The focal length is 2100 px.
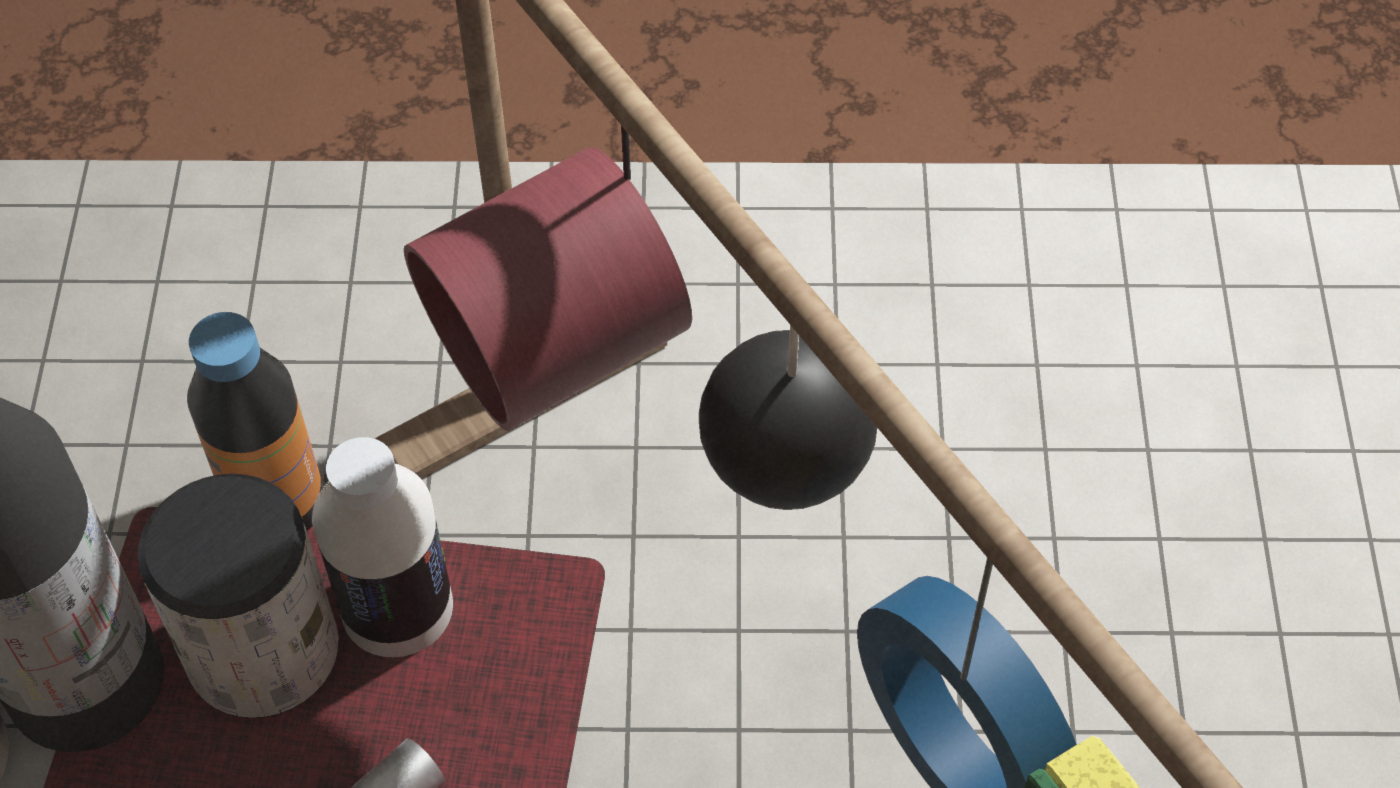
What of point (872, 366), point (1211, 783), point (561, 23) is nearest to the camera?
point (1211, 783)

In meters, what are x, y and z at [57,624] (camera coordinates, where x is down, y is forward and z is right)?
(0.099, 0.903, -0.276)

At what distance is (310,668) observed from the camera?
0.99m

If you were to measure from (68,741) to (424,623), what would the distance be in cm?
17.4

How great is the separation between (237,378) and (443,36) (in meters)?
1.35

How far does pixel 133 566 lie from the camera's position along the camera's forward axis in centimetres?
105.2

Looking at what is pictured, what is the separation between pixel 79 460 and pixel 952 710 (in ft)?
1.64

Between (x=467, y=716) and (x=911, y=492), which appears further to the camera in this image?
(x=911, y=492)

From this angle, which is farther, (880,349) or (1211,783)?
(880,349)

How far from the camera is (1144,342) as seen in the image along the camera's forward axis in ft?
3.70

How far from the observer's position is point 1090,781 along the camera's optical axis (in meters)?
0.67

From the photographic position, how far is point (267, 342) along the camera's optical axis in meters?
1.13

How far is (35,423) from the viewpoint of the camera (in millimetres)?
860

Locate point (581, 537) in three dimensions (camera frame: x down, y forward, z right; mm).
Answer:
(72, 1061, -60)

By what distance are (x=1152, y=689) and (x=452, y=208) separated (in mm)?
646

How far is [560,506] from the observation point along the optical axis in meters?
1.07

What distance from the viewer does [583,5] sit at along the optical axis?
2280 millimetres

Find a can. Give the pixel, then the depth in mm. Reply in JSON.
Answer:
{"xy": [240, 594], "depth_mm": 918}
